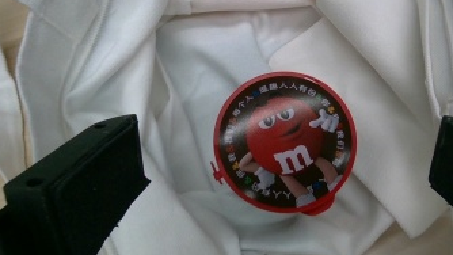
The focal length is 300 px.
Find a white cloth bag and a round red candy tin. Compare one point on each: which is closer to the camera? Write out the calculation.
White cloth bag: at (152, 33), depth ≈ 18.6 cm
Round red candy tin: at (284, 130), depth ≈ 13.0 cm
Comparison: 13.0 < 18.6
Answer: round red candy tin
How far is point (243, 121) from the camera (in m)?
0.132
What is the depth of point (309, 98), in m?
0.134
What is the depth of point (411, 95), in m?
0.182
